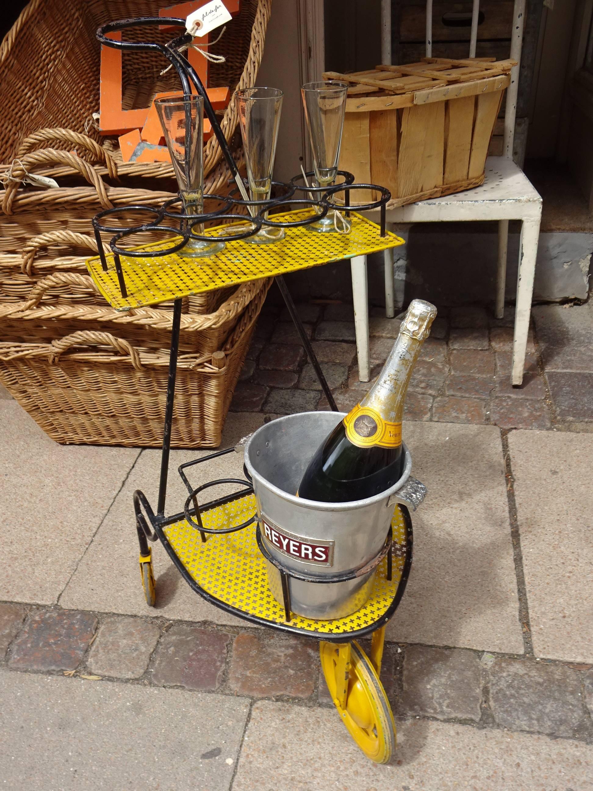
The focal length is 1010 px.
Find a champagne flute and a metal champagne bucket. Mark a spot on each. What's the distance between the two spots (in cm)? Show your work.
Champagne flute: pixel (187, 162), depth ≈ 115.9 cm
Metal champagne bucket: pixel (318, 521), depth ≈ 109.2 cm
Difference in the image plane ≈ 43.1 cm
Depth difference = 115.9 - 109.2 = 6.7 cm
Straight-line distance = √(difference in the image plane² + depth difference²) = √(43.1² + 6.7²) = 43.6 cm
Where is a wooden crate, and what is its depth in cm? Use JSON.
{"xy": [421, 126], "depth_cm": 164.0}
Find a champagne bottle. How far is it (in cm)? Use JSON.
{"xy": [370, 425], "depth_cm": 113.7}
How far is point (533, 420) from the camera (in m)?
1.785
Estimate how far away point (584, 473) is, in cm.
163.6
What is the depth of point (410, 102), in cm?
158.4
